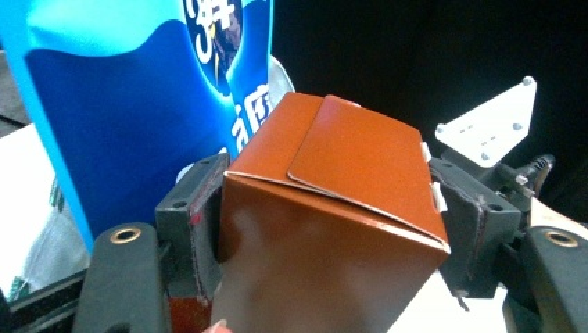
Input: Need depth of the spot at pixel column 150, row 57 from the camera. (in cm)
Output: 7.8 cm.
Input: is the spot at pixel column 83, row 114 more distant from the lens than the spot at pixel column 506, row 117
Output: No.
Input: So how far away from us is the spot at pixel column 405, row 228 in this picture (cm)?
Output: 6.5 cm.
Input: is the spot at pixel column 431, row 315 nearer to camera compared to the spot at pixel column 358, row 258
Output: No.
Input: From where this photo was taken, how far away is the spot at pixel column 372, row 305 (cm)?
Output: 7.5 cm.
